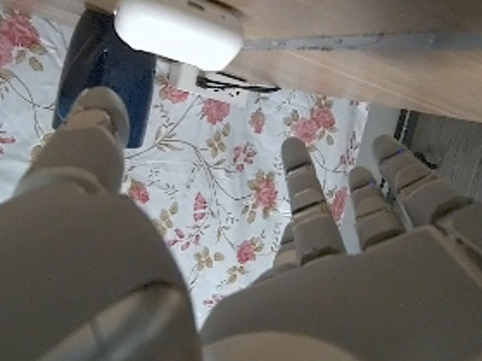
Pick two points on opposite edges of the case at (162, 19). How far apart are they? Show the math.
True span ≈ 5.8 cm
Opposite edges: (118, 4), (243, 46)
Apparent span = sqrt((243 - 118)^2 + (46 - 4)^2) = 132 px
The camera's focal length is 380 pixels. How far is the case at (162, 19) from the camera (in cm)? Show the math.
Depth = focal length * true span / apparent span = 380 * 5.8 / 132 = 16.7 cm
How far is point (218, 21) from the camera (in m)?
0.18
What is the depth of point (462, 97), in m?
0.25
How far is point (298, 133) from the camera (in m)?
0.84
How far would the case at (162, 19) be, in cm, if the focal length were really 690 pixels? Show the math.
Depth = focal length * true span / apparent span = 690 * 5.8 / 132 = 30.3 cm
